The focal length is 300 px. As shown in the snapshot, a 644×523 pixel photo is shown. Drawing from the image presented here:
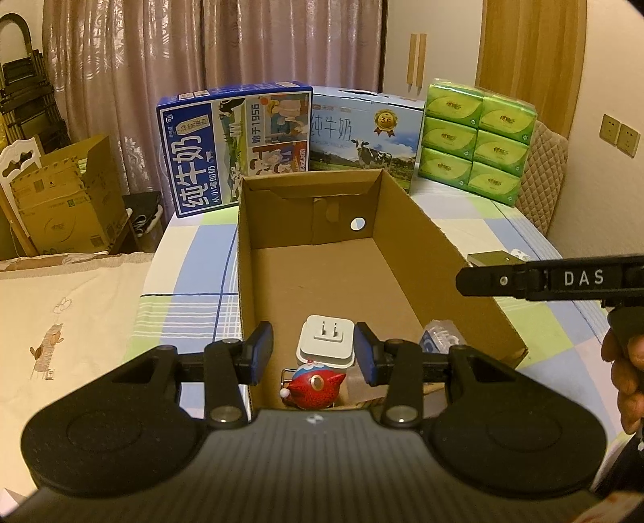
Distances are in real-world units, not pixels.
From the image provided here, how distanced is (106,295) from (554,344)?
1.033 m

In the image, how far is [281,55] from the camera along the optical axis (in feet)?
3.966

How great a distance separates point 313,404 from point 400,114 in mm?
518

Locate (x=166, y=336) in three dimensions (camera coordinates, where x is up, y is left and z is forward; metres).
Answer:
(-0.104, 0.189, 0.338)

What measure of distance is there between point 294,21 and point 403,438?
5.078 ft

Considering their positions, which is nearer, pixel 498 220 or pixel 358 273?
pixel 358 273

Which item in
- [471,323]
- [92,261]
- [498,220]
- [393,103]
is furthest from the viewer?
[92,261]

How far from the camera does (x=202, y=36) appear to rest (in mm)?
1069

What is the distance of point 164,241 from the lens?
0.487 metres

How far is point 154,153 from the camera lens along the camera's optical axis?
1.429 metres

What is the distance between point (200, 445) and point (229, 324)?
326 millimetres

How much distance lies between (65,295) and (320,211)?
861 mm

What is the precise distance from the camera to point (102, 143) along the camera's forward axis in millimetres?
849

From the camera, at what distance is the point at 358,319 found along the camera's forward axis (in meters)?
0.373

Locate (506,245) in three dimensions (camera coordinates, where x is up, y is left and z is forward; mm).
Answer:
(19, -376, 506)

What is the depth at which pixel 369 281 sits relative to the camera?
1.395 ft

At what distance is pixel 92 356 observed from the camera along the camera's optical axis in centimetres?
55.9

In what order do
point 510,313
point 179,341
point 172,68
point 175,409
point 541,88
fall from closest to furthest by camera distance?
point 175,409
point 179,341
point 510,313
point 541,88
point 172,68

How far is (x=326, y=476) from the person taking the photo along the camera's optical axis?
4.3cm

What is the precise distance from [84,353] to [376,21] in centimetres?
173.0

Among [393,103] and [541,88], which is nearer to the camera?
[393,103]

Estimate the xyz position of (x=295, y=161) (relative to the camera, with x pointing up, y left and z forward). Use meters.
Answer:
(0.183, 0.038, 0.570)

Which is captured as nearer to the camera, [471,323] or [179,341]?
[471,323]
